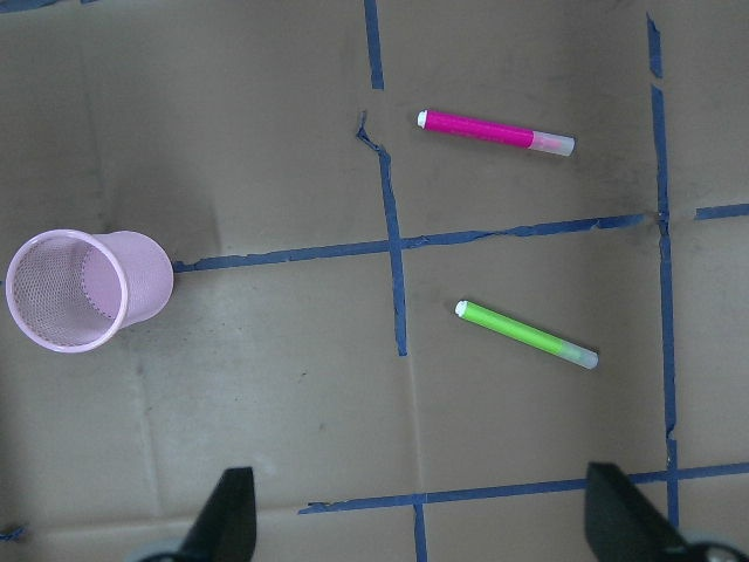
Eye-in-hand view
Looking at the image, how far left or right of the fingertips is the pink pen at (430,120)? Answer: The off-center distance of the pink pen from the gripper centerline is 32 millimeters right.
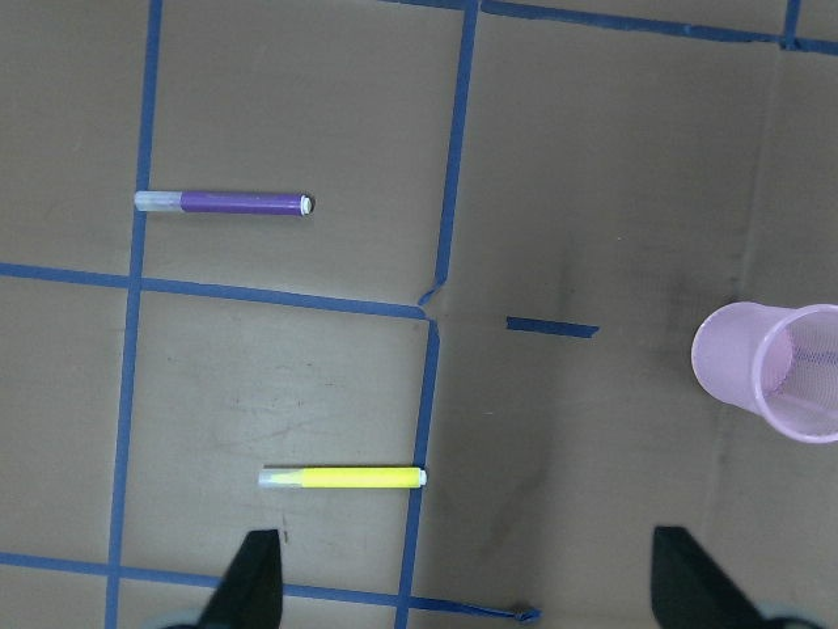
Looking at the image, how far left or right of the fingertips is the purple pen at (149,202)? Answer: The off-center distance of the purple pen from the gripper centerline is 221 millimeters left.
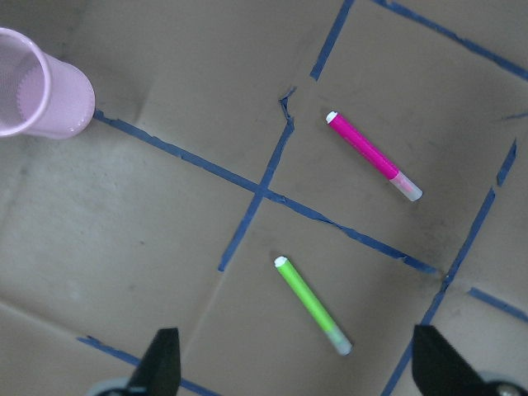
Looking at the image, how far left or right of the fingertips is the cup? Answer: The off-center distance of the cup from the gripper centerline is 194 millimeters left.
